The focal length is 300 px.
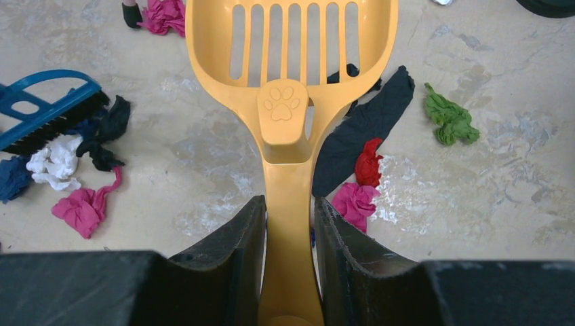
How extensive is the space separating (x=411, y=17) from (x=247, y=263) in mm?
372

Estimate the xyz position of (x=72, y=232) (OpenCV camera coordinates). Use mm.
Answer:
(-248, 74, 328)

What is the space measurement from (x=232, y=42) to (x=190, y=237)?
0.23m

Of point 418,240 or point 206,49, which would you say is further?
point 418,240

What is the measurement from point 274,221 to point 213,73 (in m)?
0.08

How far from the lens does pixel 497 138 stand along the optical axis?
32.9 centimetres

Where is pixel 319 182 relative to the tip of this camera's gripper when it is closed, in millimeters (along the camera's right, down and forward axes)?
(30, -10, 173)

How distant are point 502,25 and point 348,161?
25.1 cm

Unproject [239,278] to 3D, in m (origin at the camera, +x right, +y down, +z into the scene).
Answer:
(-0.014, 0.028, 0.075)

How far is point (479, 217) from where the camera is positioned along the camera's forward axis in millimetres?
318

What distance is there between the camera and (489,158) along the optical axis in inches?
12.84

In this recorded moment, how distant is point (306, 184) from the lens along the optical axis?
121mm

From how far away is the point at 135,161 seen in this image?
1.106ft

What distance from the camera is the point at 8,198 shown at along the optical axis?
0.31 meters

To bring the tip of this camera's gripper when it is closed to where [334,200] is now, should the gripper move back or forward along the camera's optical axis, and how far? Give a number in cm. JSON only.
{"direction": "forward", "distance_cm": 15.1}

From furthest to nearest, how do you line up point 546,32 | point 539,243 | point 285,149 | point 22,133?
1. point 546,32
2. point 539,243
3. point 22,133
4. point 285,149

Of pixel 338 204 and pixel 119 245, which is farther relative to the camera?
pixel 119 245

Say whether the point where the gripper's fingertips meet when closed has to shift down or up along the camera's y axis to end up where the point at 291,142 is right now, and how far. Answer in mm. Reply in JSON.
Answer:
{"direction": "up", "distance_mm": 35}

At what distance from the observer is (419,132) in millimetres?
332

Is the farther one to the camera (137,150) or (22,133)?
(137,150)

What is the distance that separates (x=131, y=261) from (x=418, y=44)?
0.39 m

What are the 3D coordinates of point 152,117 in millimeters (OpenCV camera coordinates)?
(-165, -59, 344)

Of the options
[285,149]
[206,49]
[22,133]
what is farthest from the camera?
[22,133]

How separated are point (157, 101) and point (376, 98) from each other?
25.4 centimetres

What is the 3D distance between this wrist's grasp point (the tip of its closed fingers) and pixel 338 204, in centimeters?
15.6

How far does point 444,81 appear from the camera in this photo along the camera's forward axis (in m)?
0.34

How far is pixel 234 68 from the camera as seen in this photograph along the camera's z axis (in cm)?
16.9
